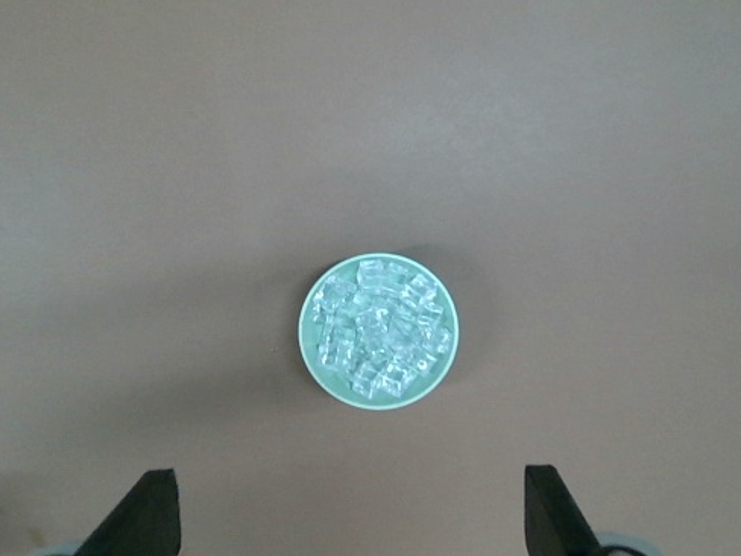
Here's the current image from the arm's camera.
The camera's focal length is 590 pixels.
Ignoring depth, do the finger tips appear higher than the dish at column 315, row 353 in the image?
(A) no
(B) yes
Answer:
A
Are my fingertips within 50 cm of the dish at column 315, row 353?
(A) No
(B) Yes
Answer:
B
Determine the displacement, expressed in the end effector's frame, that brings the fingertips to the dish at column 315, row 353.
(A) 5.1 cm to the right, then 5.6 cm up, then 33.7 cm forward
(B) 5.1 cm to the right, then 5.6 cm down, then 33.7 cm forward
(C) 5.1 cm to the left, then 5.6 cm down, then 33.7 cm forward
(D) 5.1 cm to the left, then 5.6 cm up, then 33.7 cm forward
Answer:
C
